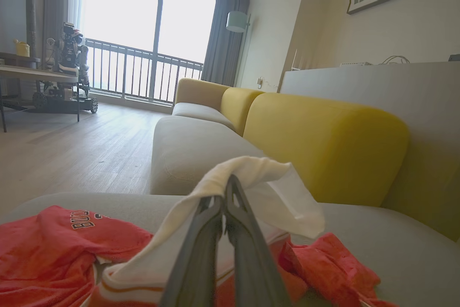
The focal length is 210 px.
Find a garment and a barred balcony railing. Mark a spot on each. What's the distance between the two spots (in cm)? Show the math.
Garment: pixel (22, 265), depth ≈ 22.1 cm
Barred balcony railing: pixel (119, 79), depth ≈ 313.4 cm
Gap across the image ≈ 174.7 cm
Depth gap = 313.4 - 22.1 = 291.3 cm
Straight-line distance = √(gap across the image² + depth gap²) = √(174.7² + 291.3²) = 339.7 cm
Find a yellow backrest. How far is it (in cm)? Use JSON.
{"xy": [340, 139], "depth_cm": 73.5}
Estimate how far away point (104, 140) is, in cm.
169.9
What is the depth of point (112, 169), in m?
1.274
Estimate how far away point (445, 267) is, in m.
0.394
